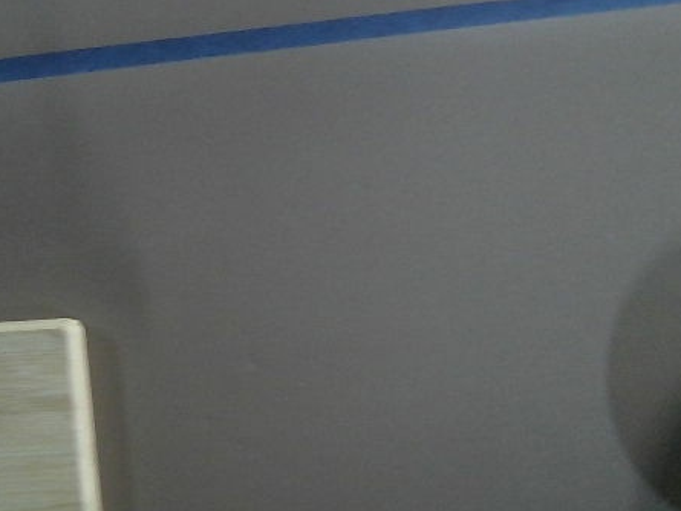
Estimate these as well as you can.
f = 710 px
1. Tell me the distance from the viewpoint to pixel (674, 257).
0.341 meters
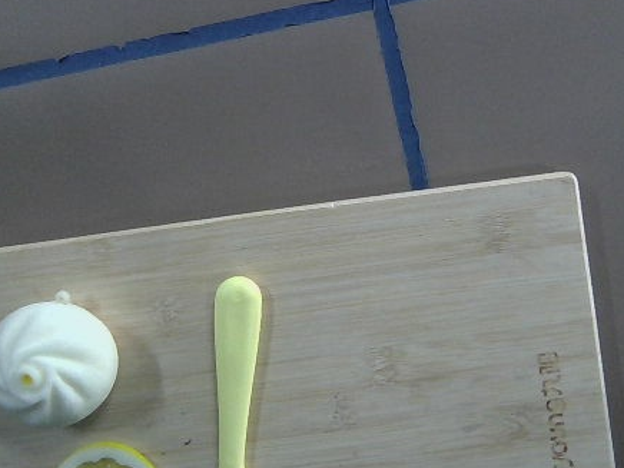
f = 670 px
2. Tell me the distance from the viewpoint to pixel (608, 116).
0.331 meters
